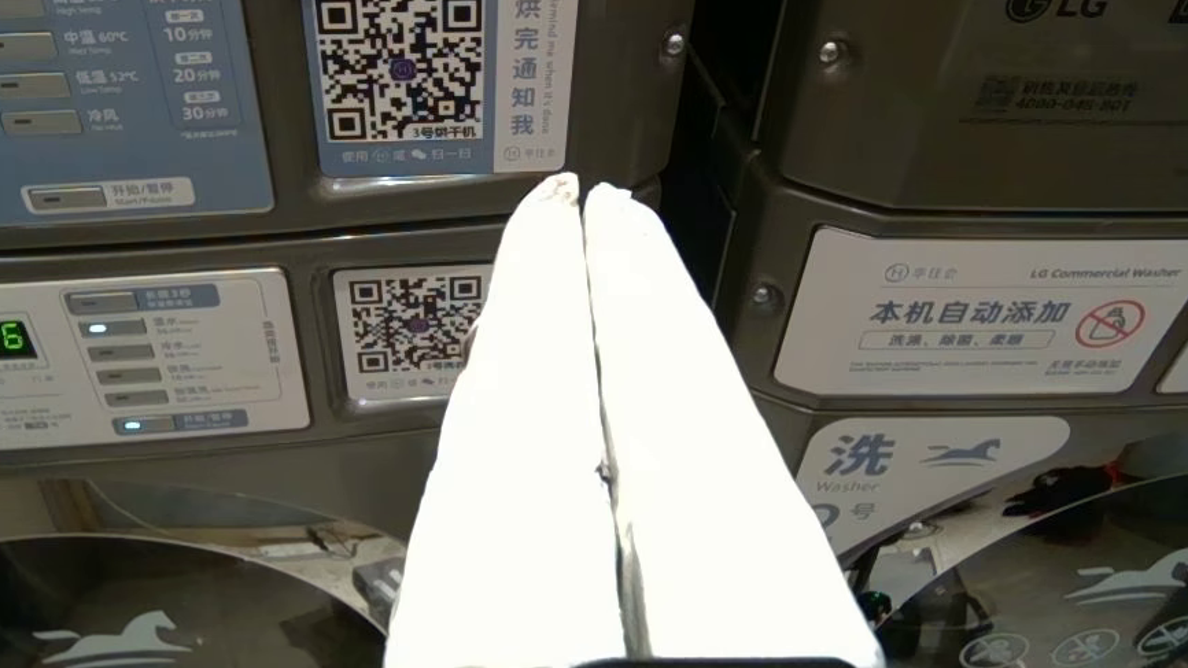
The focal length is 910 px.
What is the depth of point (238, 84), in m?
0.33
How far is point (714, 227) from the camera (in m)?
0.48
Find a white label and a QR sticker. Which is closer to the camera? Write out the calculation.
White label: pixel (928, 314), depth ≈ 44.3 cm
QR sticker: pixel (397, 37), depth ≈ 33.1 cm
Comparison: 33.1 < 44.3
Closer: QR sticker
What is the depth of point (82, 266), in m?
0.38
